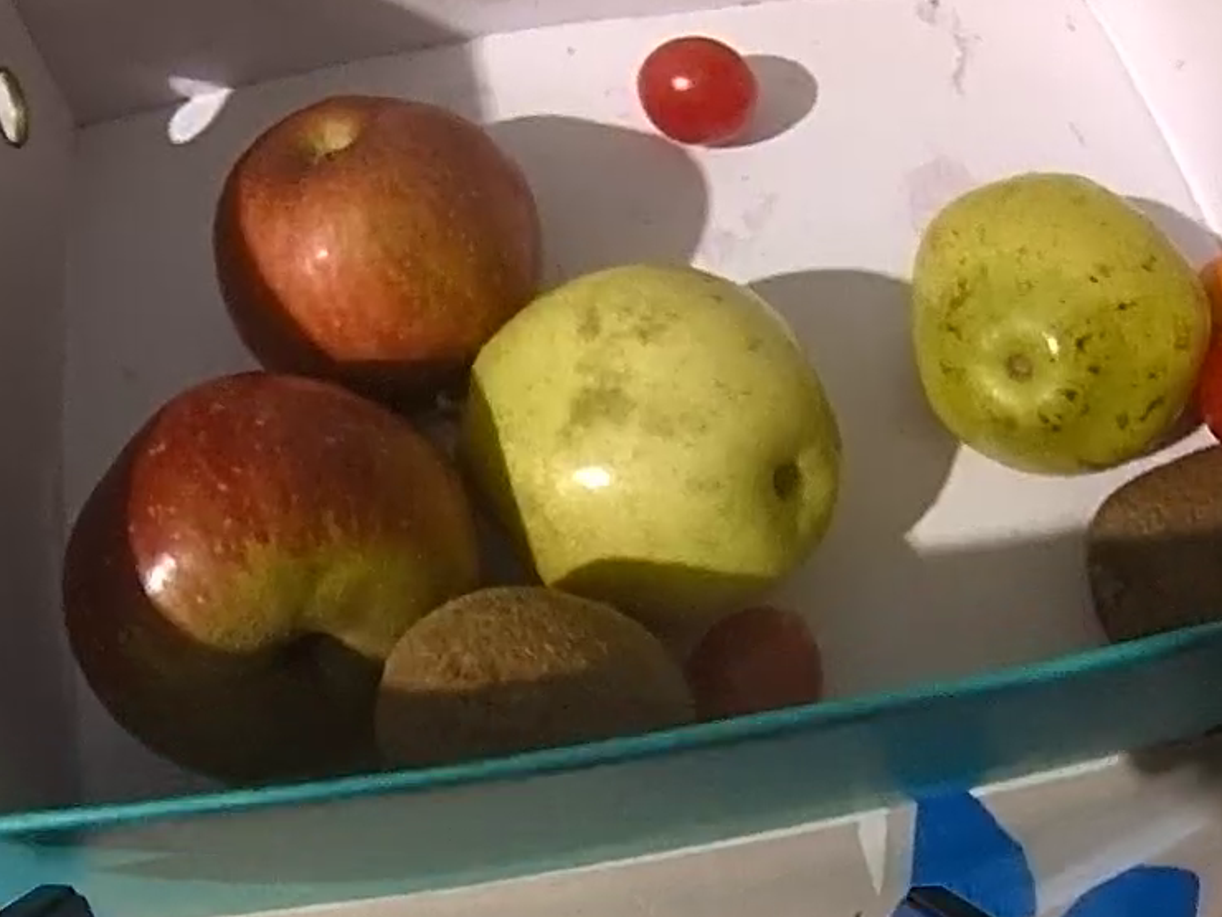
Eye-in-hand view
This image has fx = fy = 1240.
Query: If the photo were read like a map with north at the top, which of the smooth yellow-green pear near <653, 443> or the cherry tomato near <699, 93> would be further south?
Result: The smooth yellow-green pear.
Query: Which of the cherry tomato near <699, 93> or the smooth yellow-green pear survives longer if the picture is cropped upward from its bottom?
Result: The cherry tomato.
